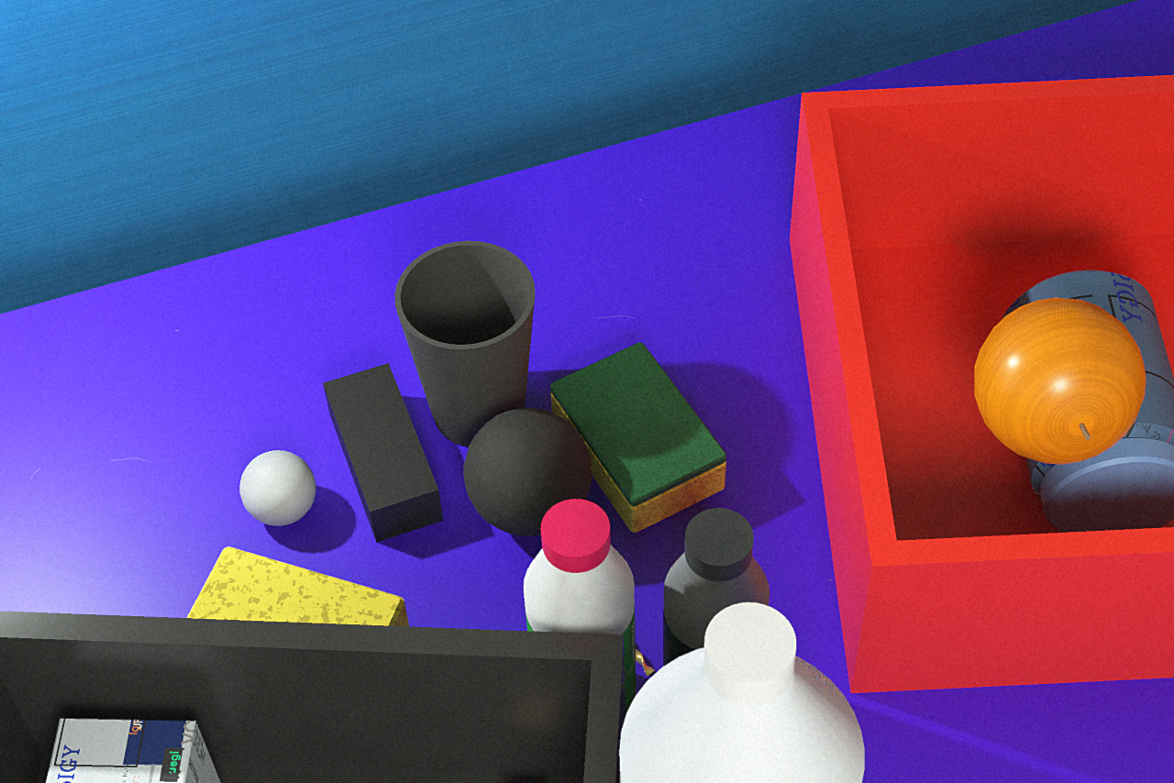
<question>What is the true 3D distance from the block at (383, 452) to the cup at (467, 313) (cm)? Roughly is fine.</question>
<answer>9 cm.</answer>
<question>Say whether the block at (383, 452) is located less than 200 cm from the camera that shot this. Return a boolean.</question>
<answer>True</answer>
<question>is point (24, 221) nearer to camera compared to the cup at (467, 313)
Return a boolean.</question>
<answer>False</answer>
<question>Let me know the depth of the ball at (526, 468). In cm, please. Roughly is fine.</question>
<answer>99 cm.</answer>
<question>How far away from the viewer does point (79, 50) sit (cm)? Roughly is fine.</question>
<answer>119 cm.</answer>
